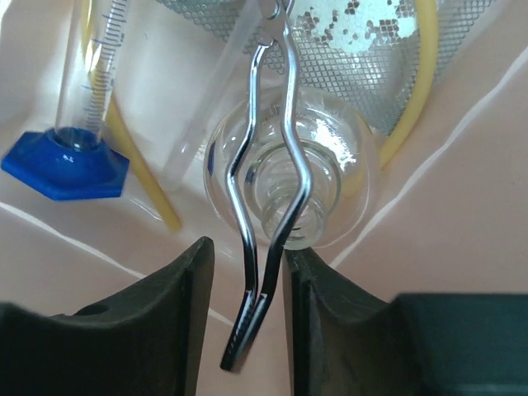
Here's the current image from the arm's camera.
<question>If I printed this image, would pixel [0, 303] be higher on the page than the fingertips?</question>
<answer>no</answer>
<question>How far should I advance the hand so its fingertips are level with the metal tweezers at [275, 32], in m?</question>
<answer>around 0.079 m</answer>
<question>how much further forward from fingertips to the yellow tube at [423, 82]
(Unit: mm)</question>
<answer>around 69 mm</answer>
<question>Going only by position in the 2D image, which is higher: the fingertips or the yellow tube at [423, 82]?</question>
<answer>the yellow tube at [423, 82]</answer>
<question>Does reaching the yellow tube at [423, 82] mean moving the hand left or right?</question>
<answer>right</answer>
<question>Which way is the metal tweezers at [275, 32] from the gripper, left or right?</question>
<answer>right</answer>
